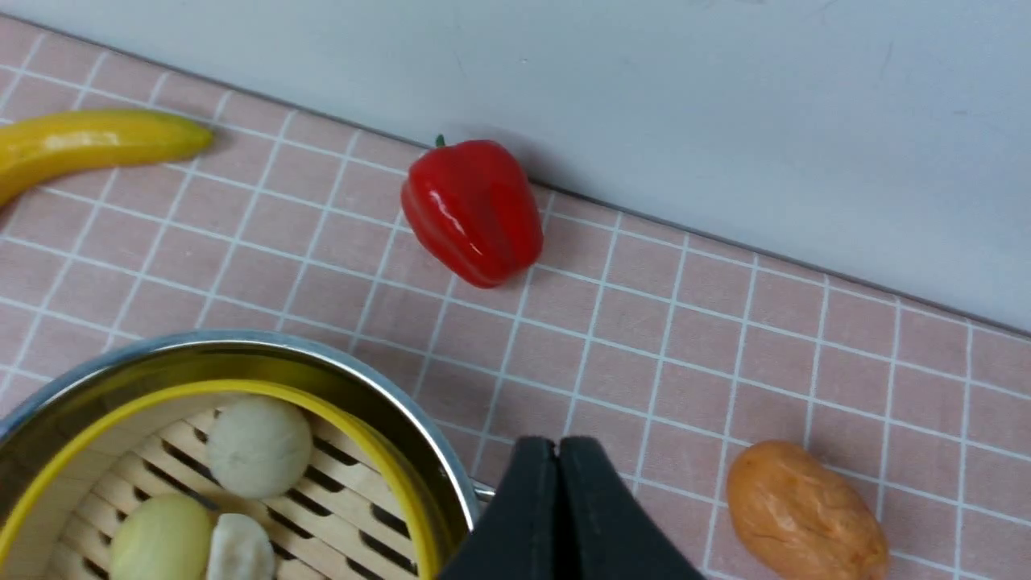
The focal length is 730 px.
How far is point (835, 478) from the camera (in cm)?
39.2
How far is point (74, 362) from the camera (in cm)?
45.0
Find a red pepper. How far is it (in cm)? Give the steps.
Pixel: (467, 198)
Edges: (423, 156), (531, 264)
Apparent size = sqrt((531 - 423)**2 + (264 - 156)**2) = 153 px
Actual size ~ 9.1 cm
Depth = focal length * actual size / apparent size = 730 * 9.1 / 153 = 43.4 cm
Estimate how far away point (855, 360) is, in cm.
46.8
